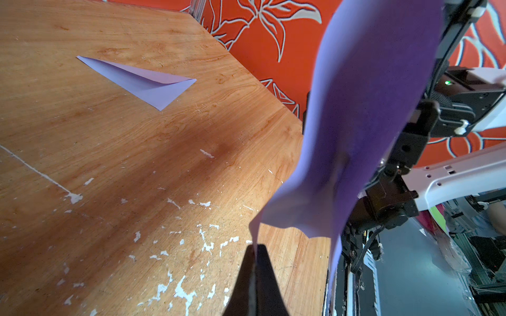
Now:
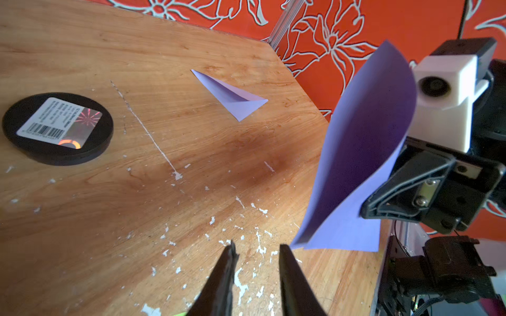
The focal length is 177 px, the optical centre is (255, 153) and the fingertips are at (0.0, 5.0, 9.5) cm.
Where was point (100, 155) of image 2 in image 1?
out of view
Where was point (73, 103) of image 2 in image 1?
out of view
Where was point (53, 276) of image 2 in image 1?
out of view
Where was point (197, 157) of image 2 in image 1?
[103, 166]
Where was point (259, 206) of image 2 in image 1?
[199, 200]
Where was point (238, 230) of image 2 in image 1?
[176, 235]
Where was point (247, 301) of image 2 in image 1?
[197, 307]
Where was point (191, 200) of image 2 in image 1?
[102, 221]
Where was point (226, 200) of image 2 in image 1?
[154, 207]
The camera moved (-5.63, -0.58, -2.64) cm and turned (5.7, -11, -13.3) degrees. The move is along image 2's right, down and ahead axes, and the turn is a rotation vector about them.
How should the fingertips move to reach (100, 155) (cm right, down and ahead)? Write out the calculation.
Same point in image 1: out of view, so can't triangulate
Depth ≈ 21.5 cm
Right of the camera = (x - centre x) * depth / focal length = (100 - 255) * 21.5 / 177 = -18.8 cm
Down from the camera = (y - centre y) * depth / focal length = (155 - 153) * 21.5 / 177 = 0.2 cm
Offset = (right, down, depth) - fingertips = (-18.8, 0.2, 21.5) - (0.0, 5.0, 9.5) = (-18.8, -4.8, 12.0) cm
If I closed now, would that point be between the fingertips? no
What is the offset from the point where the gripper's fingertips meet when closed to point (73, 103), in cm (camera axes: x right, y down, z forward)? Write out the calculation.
Same point in image 1: out of view, so can't triangulate
Depth ≈ 21.0 cm
Right of the camera ≈ -21.7 cm
Down from the camera ≈ -5.6 cm
Offset = (right, down, depth) - fingertips = (-21.7, -5.6, 21.0) - (0.0, 5.0, 9.5) = (-21.7, -10.6, 11.5) cm
If I closed now, would that point be between the fingertips? no
